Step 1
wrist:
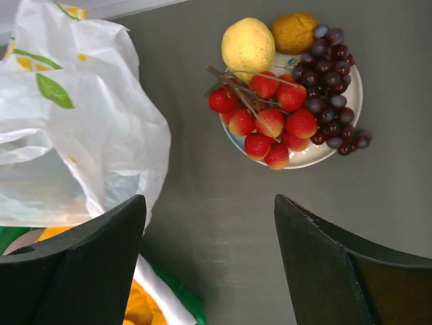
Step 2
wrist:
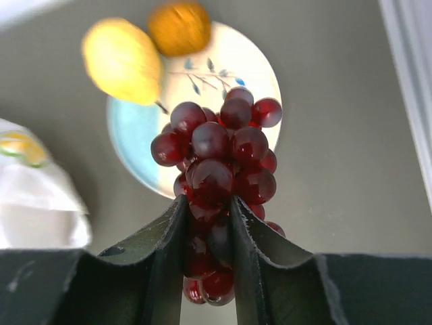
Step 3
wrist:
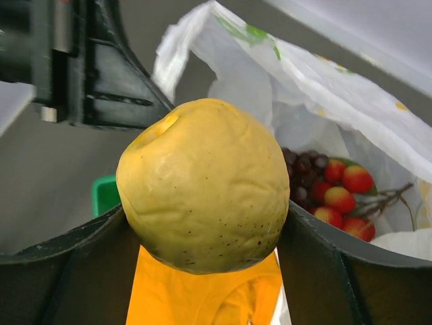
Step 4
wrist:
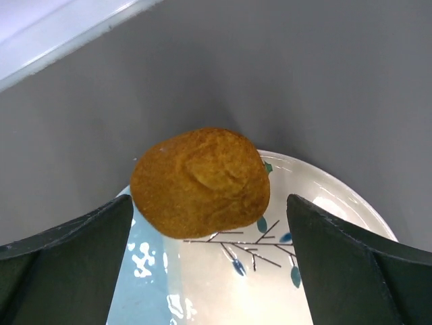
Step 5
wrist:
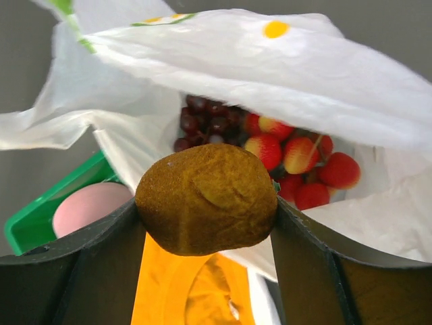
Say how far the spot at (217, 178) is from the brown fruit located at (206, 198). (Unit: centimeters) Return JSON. {"result_cm": 0.9}
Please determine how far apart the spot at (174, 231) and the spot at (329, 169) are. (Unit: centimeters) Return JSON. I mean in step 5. {"result_cm": 22.0}
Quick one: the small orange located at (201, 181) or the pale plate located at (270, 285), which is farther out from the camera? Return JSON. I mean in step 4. {"result": "pale plate"}
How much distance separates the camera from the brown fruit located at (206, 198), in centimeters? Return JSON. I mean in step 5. {"result_cm": 11.0}
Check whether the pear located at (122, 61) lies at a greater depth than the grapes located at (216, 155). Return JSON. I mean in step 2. {"result": true}
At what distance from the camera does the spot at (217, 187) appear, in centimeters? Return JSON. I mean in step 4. {"result_cm": 11.2}
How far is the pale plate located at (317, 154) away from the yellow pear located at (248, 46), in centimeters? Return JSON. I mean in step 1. {"result_cm": 18.2}
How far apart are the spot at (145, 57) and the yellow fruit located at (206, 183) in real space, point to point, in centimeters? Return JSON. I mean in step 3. {"result_cm": 50.7}
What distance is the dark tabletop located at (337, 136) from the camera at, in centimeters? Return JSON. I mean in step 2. {"result_cm": 29.6}
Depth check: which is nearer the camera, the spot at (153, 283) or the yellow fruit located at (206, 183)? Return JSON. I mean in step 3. {"result": "yellow fruit located at (206, 183)"}
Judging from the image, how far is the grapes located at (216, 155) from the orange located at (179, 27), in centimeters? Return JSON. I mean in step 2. {"result_cm": 18.2}
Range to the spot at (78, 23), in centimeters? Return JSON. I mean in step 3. {"result_cm": 16.7}
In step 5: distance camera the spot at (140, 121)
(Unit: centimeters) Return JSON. {"result_cm": 24.1}
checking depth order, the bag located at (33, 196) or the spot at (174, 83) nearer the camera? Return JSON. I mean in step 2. {"result": "bag located at (33, 196)"}
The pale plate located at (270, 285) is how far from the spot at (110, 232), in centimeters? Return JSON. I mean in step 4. {"result_cm": 10.5}
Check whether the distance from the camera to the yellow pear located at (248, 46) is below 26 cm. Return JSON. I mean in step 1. {"result": false}
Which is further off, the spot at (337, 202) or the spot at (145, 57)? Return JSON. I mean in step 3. {"result": "spot at (145, 57)"}
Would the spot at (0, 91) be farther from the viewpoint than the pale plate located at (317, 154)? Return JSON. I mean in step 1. {"result": false}
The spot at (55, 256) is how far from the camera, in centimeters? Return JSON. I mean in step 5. {"result_cm": 6.5}
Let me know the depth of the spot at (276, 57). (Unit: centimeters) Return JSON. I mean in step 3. {"result_cm": 22.6}
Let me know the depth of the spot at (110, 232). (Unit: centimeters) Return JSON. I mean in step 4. {"result_cm": 11.4}
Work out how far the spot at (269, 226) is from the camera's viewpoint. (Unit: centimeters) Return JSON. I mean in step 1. {"result_cm": 41.5}
